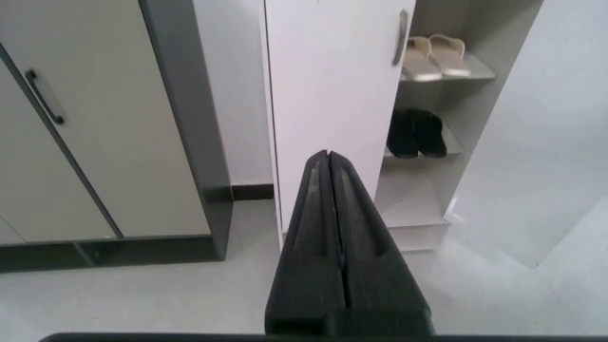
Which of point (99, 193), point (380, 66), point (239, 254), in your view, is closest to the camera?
point (380, 66)

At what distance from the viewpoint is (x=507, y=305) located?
32.84 inches

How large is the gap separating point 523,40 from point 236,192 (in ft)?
2.836

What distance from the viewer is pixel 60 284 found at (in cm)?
88.2

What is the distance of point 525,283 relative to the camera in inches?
34.44

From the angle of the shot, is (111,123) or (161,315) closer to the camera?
(111,123)

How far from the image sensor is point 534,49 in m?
0.540

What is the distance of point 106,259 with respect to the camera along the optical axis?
903 mm

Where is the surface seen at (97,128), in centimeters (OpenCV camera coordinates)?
(-38.3, -8.8, 59.2)

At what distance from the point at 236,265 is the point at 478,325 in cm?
66.3

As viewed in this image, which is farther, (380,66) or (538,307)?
(538,307)

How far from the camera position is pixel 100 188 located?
696 mm

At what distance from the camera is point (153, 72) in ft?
1.707

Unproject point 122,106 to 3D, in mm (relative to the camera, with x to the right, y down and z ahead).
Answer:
(-320, -122, 561)

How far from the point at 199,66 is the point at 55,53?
28.0 cm

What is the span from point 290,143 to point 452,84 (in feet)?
1.577

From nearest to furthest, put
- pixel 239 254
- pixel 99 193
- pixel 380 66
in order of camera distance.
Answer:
pixel 380 66 < pixel 99 193 < pixel 239 254

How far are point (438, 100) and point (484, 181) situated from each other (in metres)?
0.283

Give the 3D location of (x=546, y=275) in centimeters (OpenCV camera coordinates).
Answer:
(68.7, 28.2, 88.7)

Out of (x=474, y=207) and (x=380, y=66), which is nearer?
(x=380, y=66)

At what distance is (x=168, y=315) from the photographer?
825 mm

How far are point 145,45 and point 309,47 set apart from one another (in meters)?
0.254

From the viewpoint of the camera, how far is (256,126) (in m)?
0.917
